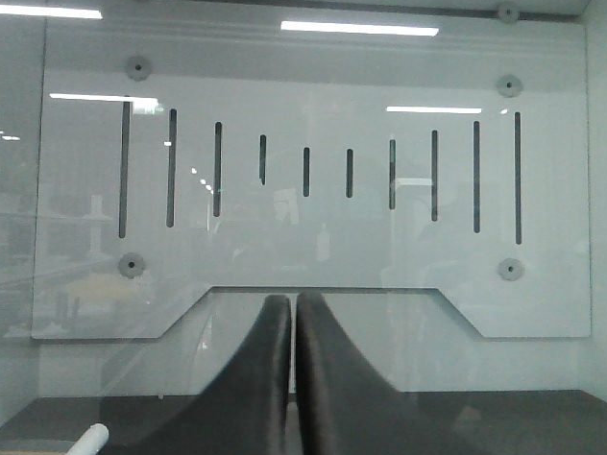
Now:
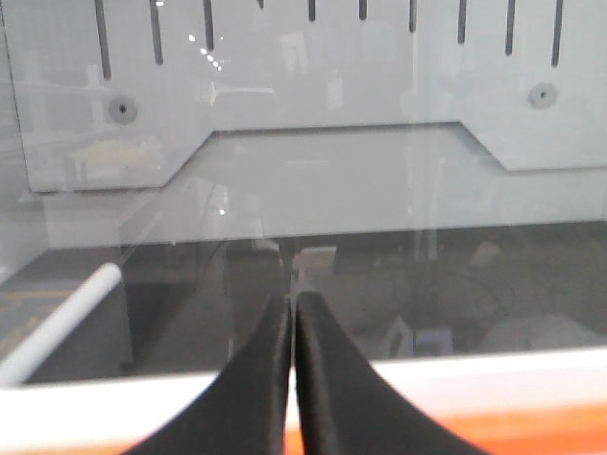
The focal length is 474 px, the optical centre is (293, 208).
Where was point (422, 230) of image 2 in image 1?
[405, 392]
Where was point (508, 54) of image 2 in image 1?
[476, 231]
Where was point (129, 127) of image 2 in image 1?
[134, 280]
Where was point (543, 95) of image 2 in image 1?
[510, 269]
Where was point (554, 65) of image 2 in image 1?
[518, 243]
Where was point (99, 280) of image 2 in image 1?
[88, 440]
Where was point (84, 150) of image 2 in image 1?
[89, 300]
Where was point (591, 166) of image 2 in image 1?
[561, 336]
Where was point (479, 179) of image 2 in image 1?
[458, 344]
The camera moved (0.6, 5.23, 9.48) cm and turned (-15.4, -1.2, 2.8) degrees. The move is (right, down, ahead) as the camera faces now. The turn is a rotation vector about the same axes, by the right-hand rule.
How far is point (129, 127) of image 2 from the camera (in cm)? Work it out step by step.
Match in image 1: (134, 280)
Lens distortion: small
With the camera's turn undone = (134, 280) rotated by (15.4, 1.2, -2.8) degrees = (147, 159)
Shift in y = 159 - 127 = 32 px
Pixels from centre = 159 - 208 = -49 px
Depth = (focal length · move down - pixels from centre · move ahead) / shift = (474 · 5.23 - (-49) · 9.48) / 32 = (2479.02 - (-464.52)) / 32 = 2943.54 / 32 = 92.0 cm
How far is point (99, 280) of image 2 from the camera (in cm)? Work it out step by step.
Match in image 1: (88, 440)
Lens distortion: small
With the camera's turn undone = (88, 440) rotated by (15.4, 1.2, -2.8) degrees = (125, 304)
Shift in x = 125 - 99 = 26 px
Pixels from centre = 125 - 293 = -168 px
Depth = (focal length · move right - pixels from centre · move ahead) / shift = (474 · 0.6 - (-168) · 9.48) / 26 = (284.4 - (-1592.64)) / 26 = 1877.04 / 26 = 72.2 cm
